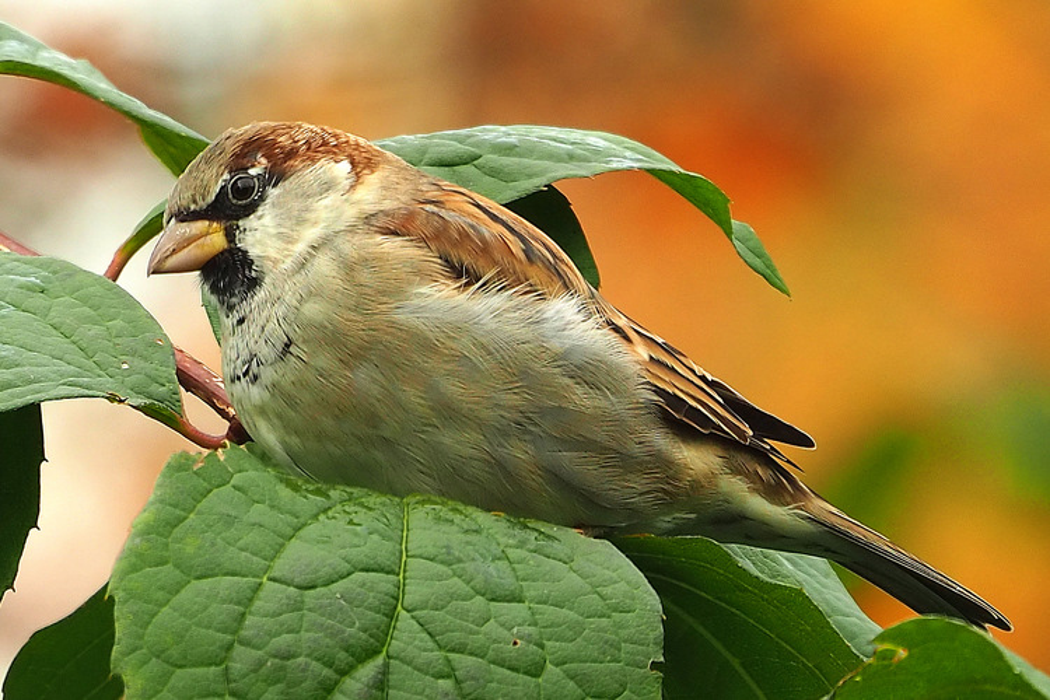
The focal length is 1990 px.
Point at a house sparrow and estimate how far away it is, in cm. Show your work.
Position in the image: (478, 361)
Endpoints: (170, 200), (1003, 627)
Apparent span = sqrt((1003 - 170)^2 + (627 - 200)^2) = 936 px
Actual span: about 13.6 cm
Distance = focal length * actual span / apparent span = 1990 * 13.6 / 936 = 28.9 cm
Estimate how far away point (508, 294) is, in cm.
28.9
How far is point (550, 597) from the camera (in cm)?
21.9
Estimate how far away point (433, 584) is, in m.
0.215
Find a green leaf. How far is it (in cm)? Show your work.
Position in the image: (566, 158)
Endpoints: (375, 142), (767, 254)
Apparent span = sqrt((767 - 375)^2 + (254 - 142)^2) = 408 px
Actual span: about 5.9 cm
Distance = focal length * actual span / apparent span = 1990 * 5.9 / 408 = 28.8 cm
